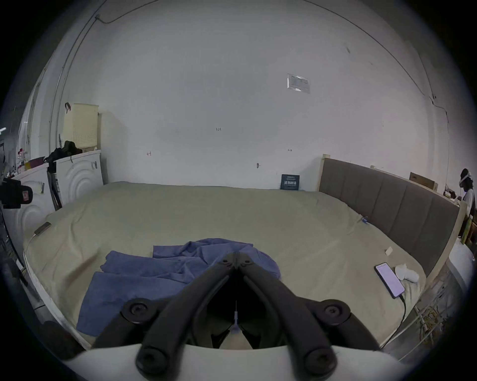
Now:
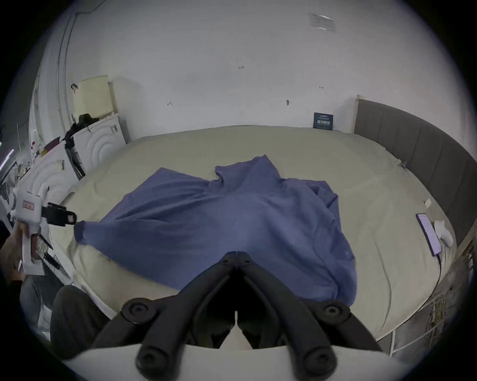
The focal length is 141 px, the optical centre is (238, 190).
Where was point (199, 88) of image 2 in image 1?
[177, 144]
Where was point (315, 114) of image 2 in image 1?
[283, 175]
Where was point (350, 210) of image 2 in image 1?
[301, 280]
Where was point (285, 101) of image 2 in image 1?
[255, 164]
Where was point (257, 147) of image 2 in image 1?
[224, 217]
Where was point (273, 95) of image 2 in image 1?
[245, 158]
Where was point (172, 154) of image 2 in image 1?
[146, 214]
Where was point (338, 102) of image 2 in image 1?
[306, 162]
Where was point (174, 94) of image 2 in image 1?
[155, 145]
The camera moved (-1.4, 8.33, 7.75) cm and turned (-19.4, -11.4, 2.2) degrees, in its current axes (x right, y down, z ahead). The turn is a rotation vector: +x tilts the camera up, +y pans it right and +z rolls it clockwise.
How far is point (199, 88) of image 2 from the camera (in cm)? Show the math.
Match in image 1: (177, 144)
Lens distortion: too large to triangulate
Estimated depth ≈ 90.5 cm
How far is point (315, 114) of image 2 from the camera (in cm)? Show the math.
Match in image 1: (283, 175)
Lens distortion: too large to triangulate
Estimated depth ≈ 91.9 cm
